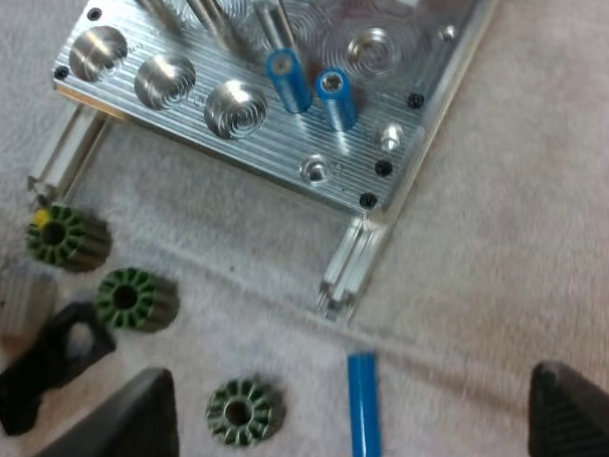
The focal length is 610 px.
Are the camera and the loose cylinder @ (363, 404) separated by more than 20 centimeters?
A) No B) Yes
B)
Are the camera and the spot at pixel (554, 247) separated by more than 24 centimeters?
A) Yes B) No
A)
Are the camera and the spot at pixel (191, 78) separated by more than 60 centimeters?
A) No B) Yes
A)
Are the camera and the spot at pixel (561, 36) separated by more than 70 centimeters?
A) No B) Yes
A)
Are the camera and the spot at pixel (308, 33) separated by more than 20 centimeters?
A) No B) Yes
B)
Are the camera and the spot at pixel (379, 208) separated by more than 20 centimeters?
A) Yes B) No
A)
